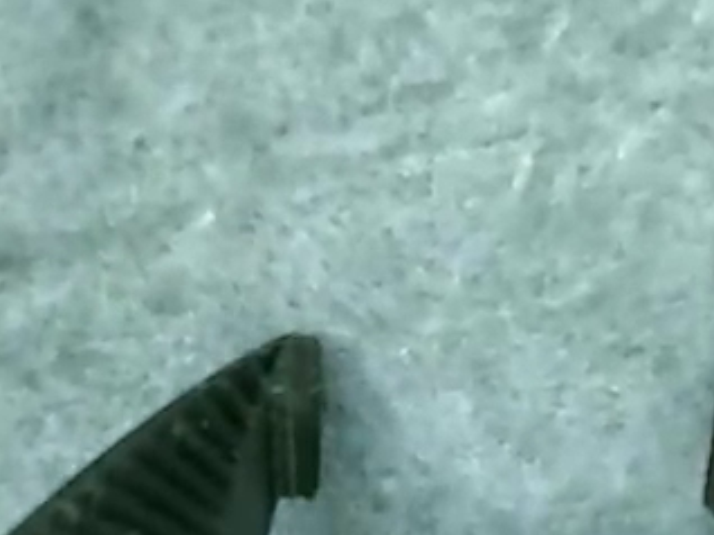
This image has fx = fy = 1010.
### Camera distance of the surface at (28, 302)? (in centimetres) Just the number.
12

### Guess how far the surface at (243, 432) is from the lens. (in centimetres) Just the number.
10

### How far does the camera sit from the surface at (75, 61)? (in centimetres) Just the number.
11

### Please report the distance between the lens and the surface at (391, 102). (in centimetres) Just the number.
11

